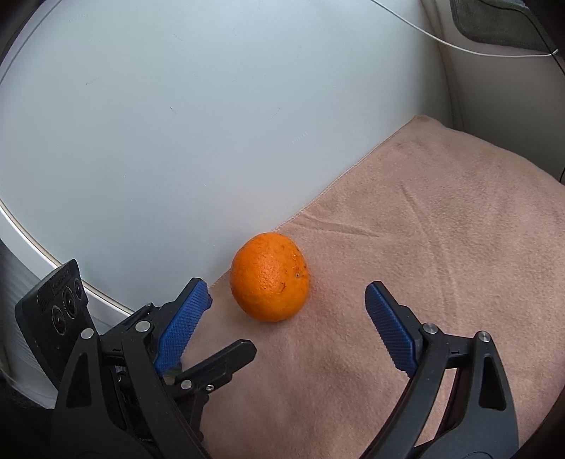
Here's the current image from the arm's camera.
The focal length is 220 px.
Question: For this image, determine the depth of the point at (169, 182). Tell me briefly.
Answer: 6.8 inches, roughly.

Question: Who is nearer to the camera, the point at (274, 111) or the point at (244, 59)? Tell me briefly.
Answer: The point at (244, 59), by the look of it.

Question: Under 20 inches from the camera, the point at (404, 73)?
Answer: Yes

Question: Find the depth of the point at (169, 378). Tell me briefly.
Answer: Approximately 3.5 inches.

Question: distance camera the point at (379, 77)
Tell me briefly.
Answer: 8.0 inches from the camera.

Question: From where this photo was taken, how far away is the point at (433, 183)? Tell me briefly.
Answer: Around 7.3 inches.

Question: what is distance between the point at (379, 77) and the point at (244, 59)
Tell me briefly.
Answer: Close to 6.6 inches.

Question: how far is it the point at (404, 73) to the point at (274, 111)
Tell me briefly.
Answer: I'd say 8.2 inches.

